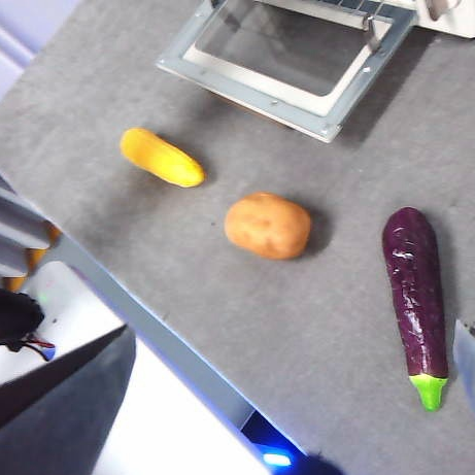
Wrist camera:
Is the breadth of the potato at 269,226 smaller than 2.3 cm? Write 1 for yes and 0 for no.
0
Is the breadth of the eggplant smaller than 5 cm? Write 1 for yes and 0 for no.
1
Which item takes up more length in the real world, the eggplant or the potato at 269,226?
The eggplant
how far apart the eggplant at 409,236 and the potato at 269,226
12.8 cm
